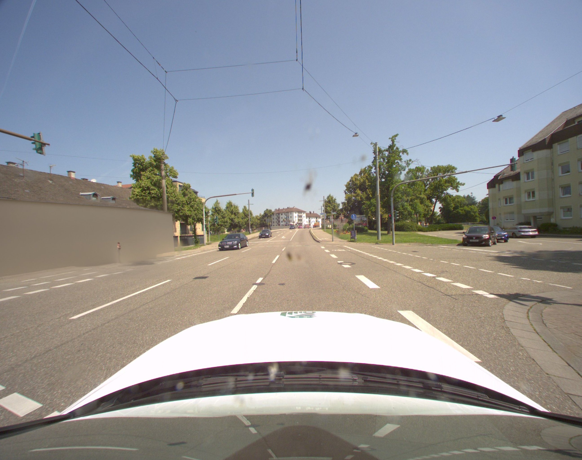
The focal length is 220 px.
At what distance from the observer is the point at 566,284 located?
5444 mm

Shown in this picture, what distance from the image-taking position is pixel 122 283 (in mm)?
7324

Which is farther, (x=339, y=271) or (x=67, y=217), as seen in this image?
(x=67, y=217)

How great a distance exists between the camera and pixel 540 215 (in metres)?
33.3

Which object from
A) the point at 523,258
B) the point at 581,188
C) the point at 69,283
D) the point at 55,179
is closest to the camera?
the point at 69,283

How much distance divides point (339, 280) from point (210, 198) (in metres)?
22.2

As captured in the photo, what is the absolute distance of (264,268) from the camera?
894 centimetres

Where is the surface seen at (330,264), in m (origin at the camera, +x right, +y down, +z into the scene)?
(1.54, 1.57, 9.54)

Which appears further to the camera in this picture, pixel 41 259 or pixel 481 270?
pixel 41 259

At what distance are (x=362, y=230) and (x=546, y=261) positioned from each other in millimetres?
33989

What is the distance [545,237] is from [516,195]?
16.5 metres

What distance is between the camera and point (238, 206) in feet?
157

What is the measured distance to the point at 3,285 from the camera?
28.5ft

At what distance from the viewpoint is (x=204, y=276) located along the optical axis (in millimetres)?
7838

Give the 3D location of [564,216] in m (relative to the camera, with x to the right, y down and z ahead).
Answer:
(34.21, -1.52, 27.66)

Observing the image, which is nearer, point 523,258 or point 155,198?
point 523,258

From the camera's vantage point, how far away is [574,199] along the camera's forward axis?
26.4m

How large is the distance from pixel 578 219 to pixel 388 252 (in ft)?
101

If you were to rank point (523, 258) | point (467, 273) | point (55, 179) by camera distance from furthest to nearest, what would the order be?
point (55, 179) → point (523, 258) → point (467, 273)

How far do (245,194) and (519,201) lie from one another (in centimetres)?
4315

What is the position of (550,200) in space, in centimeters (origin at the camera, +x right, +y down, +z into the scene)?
(3359, -371, 2861)

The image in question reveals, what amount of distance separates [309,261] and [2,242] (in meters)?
29.9

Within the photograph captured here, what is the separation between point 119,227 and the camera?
32278 millimetres
